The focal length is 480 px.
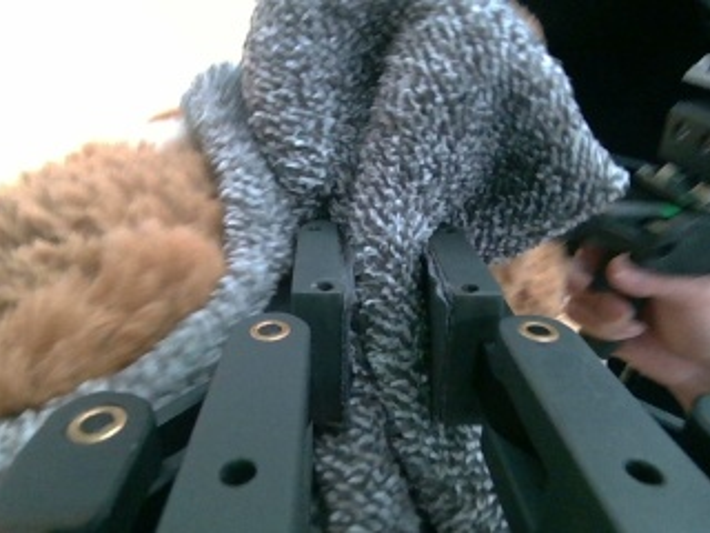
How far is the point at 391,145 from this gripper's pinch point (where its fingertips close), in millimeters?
31

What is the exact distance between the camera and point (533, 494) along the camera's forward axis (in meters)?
0.065

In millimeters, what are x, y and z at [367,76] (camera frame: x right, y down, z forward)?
(3, -41, 104)

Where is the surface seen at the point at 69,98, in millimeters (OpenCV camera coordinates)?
(-157, -92, 260)

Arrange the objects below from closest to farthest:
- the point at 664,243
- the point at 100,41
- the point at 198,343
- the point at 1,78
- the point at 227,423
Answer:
the point at 227,423
the point at 198,343
the point at 664,243
the point at 1,78
the point at 100,41

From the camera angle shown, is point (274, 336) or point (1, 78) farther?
point (1, 78)

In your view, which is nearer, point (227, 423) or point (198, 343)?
point (227, 423)

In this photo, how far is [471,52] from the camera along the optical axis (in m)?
0.091

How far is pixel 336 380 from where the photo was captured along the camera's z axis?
0.083 m

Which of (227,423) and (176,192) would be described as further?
(176,192)

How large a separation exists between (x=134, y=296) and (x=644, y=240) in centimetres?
20.8

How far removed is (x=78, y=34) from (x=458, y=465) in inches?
13.57

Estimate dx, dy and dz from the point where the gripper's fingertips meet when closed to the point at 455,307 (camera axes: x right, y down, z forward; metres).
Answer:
(0.009, 0.005, -0.032)

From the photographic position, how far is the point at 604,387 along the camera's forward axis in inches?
2.52

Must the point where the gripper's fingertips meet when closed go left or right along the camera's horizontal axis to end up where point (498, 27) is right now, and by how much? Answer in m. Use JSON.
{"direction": "right", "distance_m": 0.019}

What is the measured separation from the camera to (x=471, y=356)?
8.3 cm

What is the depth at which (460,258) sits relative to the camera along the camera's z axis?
9.1 centimetres

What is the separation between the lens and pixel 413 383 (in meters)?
0.091

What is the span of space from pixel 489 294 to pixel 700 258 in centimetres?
19.4

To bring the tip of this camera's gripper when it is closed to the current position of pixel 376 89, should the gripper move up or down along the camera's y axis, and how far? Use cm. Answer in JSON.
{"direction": "up", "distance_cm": 4.0}

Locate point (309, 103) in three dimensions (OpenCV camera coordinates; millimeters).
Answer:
(-10, -34, 100)

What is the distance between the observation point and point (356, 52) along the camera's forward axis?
10.2 cm

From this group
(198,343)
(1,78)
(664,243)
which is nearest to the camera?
(198,343)

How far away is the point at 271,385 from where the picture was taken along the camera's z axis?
0.063m

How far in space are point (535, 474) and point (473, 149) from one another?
6.1cm
